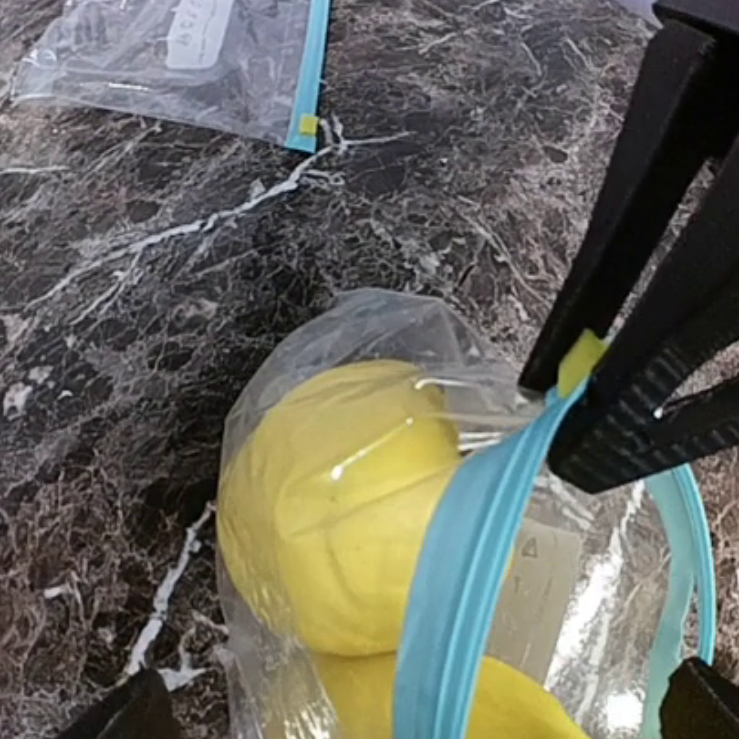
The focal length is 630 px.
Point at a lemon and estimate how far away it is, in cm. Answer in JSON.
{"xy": [333, 489], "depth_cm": 13.0}
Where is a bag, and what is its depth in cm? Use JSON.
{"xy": [457, 626], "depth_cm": 7.7}
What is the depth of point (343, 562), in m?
0.13
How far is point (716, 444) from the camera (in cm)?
10.4
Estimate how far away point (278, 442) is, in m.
0.14
